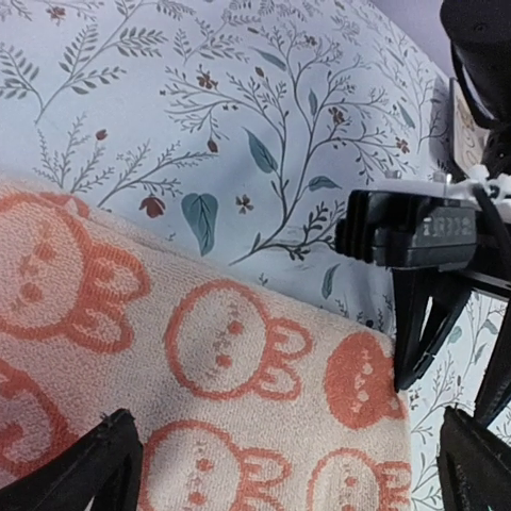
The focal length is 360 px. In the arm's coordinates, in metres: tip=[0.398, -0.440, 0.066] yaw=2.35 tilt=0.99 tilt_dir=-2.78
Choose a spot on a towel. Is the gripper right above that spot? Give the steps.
Towel: at (260, 396)
Going straight down, the gripper lands at: (223, 423)
Offset right in the image ≈ 0.016 m
Offset up in the image ≈ 0.012 m
Image right, in the arm's axes = (cos(yaw), sin(yaw)) = (cos(2.35), sin(2.35)) = (-0.703, 0.711)
Image up, in the arm's axes = (-sin(yaw), cos(yaw)) = (-0.711, -0.703)
Move = offset right · image right + offset up · image up = 0.016 · (-0.703, 0.711) + 0.012 · (-0.711, -0.703) = (-0.020, 0.003) m
Target = tip + move = (0.398, -0.440) + (-0.020, 0.003) = (0.378, -0.437) m
Length of the move = √((-0.020)² + 0.003²) = 0.02022 m
Lined up (within 0.02 m)? 0.02022 ≥ 0.02, so no
